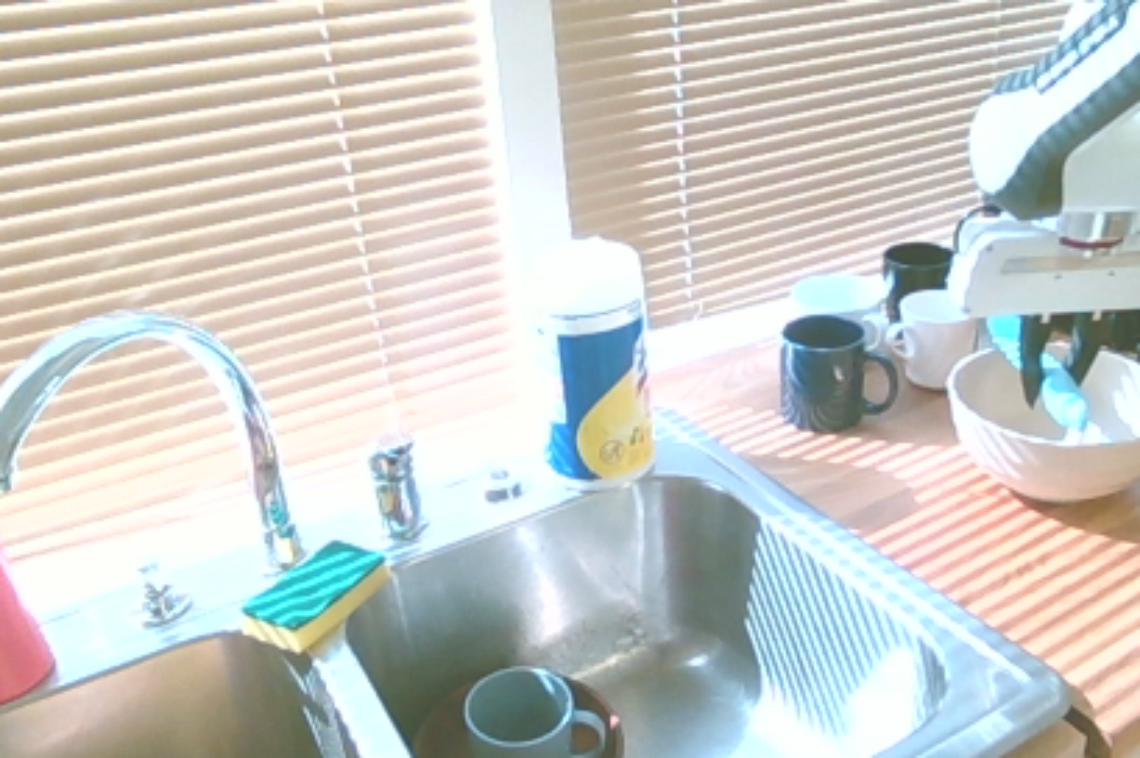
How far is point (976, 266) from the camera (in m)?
0.86
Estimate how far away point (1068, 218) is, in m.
0.83
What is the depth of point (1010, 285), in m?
0.87
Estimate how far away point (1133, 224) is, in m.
0.83
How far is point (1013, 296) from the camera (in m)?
0.88
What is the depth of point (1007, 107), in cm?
70.2
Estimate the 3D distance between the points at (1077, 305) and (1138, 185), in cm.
19.5
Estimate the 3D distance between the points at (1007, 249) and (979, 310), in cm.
5.6
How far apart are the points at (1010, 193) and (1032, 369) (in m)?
0.26
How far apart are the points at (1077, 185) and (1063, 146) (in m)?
0.05
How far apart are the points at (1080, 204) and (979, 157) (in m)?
0.07
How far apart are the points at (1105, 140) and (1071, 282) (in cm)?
20.6
